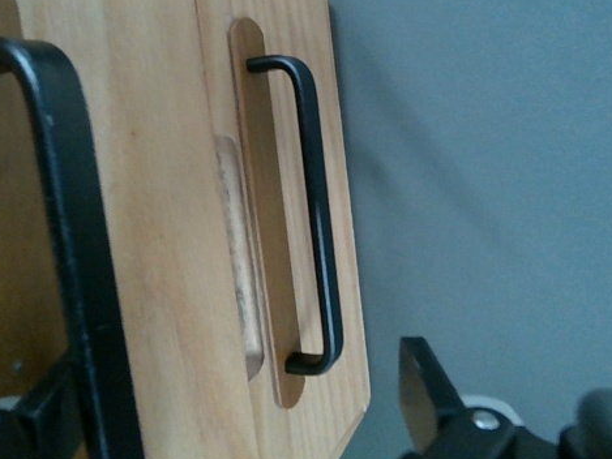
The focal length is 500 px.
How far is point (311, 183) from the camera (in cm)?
26.7
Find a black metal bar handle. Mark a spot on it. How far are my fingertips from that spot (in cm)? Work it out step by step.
Where the fingertips would meet: at (245, 346), depth ~ 15.5 cm
Black metal bar handle: at (46, 76), depth ~ 11.5 cm
Ahead = object depth - fingertip depth = 11.5 - 15.5 = -4.0 cm
Right of the fingertips ~ -4.4 cm
Down from the fingertips ~ -7.6 cm
Straight-line distance = sqrt(ahead**2 + right**2 + down**2) = sqrt((-4.0)**2 + (-4.4)**2 + (-7.6)**2) = 9.6 cm
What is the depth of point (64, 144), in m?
0.12
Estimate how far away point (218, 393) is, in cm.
21.7
